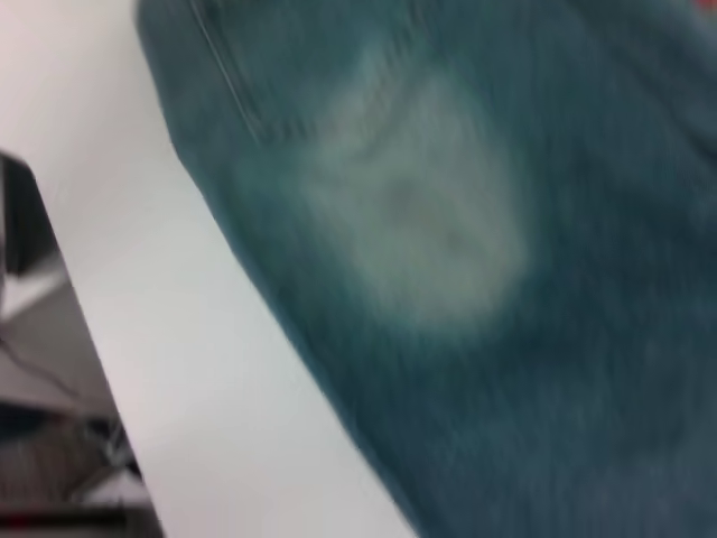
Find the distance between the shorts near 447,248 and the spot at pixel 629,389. Roughly 3.7 inches.
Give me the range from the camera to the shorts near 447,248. I'd say 11.7 inches.
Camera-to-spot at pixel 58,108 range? Estimated at 16.9 inches.
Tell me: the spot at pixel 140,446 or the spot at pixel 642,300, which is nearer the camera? The spot at pixel 642,300, by the look of it.
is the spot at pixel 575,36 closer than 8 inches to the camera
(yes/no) no
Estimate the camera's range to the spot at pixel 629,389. Around 10.0 inches.
